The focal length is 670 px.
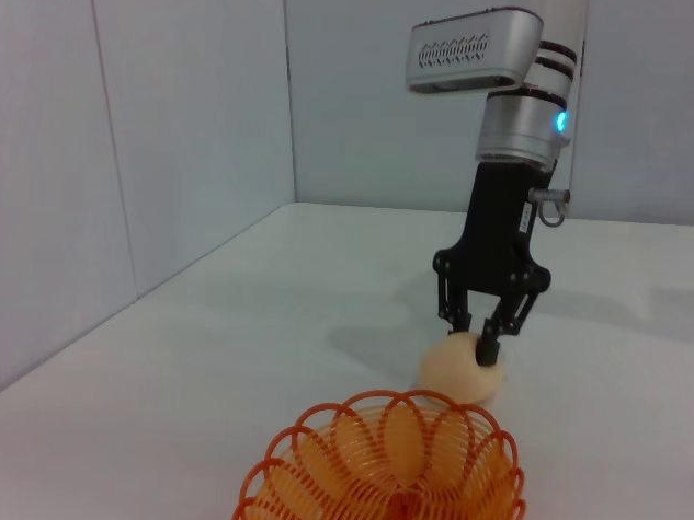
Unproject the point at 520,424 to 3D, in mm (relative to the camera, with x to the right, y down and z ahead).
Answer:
(119, 113, 464)

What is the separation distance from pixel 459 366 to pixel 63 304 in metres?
0.338

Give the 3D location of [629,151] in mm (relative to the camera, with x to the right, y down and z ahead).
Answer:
(351, -135, 843)

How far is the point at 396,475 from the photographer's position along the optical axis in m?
0.385

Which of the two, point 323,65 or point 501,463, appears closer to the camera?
point 501,463

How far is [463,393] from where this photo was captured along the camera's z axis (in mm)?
474

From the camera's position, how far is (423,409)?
40.6 cm

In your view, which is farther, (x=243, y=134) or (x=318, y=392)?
(x=243, y=134)

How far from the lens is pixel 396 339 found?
1.908ft

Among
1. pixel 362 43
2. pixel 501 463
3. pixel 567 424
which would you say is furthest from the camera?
pixel 362 43

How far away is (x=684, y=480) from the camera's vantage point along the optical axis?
1.340 feet

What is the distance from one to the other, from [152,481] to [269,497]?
11.0cm

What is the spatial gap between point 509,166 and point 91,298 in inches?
15.12

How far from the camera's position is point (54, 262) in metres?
0.555

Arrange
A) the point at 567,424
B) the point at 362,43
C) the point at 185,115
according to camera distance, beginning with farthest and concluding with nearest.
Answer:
the point at 362,43 > the point at 185,115 > the point at 567,424

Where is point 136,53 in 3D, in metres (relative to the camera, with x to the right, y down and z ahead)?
(-0.195, -0.192, 0.622)

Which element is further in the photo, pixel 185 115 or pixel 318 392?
pixel 185 115

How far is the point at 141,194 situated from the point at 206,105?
0.482 ft

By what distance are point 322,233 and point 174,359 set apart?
1.115 feet

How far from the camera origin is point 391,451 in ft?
1.295

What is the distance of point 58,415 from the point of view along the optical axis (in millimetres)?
482

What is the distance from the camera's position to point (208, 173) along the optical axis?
762 millimetres

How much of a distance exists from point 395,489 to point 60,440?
0.768ft
